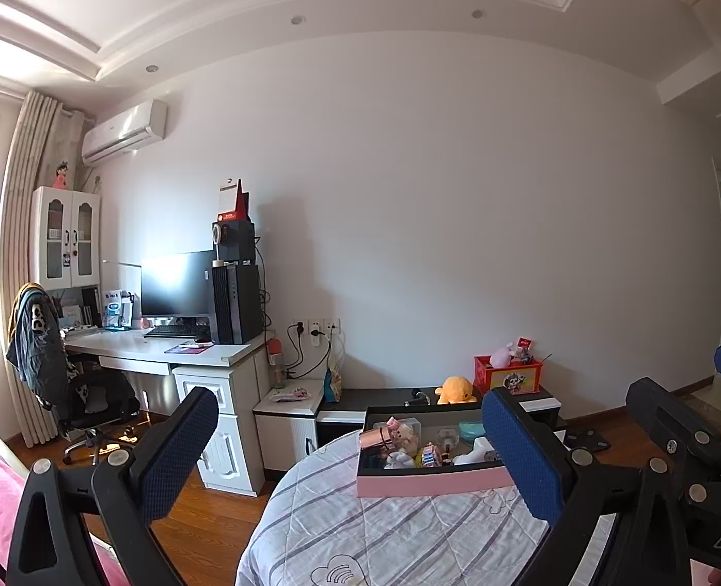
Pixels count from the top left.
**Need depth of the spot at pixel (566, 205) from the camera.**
The spot at pixel (566, 205) sits 1.55 metres from the camera.

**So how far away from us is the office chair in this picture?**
The office chair has a depth from the camera of 1.19 metres.

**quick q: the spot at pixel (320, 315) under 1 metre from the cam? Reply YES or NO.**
NO

